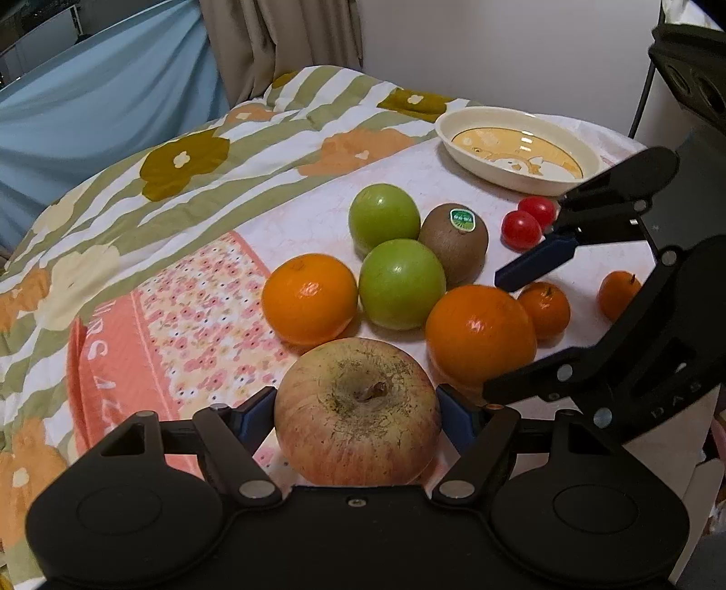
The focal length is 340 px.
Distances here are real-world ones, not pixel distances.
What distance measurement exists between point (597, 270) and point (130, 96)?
4.839ft

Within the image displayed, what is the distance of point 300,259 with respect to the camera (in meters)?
0.198

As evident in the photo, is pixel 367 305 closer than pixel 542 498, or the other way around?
pixel 542 498

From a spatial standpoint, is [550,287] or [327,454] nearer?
[327,454]

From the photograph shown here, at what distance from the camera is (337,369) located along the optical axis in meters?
0.132

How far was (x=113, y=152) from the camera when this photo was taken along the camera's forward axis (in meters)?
0.948

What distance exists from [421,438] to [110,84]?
1465 millimetres

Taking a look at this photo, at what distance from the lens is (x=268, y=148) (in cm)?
71.0

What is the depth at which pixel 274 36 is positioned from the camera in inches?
33.04

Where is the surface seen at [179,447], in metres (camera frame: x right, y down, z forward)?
(-0.054, 0.040, 0.087)

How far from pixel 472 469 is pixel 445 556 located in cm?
2.9

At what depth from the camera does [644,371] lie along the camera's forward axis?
77 millimetres

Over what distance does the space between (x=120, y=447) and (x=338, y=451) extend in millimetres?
72

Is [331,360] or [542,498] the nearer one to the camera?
[542,498]

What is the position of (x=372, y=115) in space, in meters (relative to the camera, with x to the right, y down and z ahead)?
(0.041, -0.524, 0.774)

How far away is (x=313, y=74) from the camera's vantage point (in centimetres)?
93.1

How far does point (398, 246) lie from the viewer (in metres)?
0.190

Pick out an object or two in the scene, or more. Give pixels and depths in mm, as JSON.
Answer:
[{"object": "apple", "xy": [357, 411], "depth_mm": 119}, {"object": "bed", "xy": [136, 191], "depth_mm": 699}]
